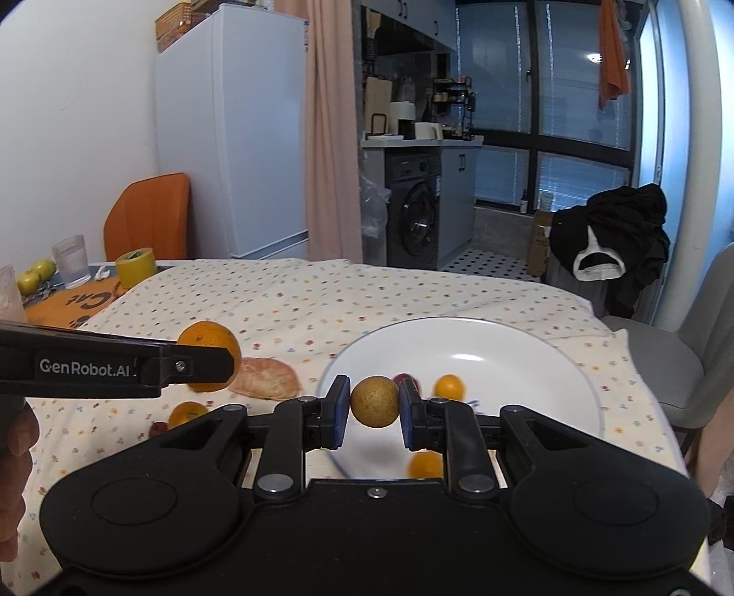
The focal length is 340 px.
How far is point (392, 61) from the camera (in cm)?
212.7
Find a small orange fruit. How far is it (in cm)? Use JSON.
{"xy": [449, 385], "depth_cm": 25.1}
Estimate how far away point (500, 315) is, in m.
0.390
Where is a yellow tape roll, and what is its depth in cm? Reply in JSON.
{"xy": [136, 266], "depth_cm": 48.6}
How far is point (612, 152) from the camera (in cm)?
185.5
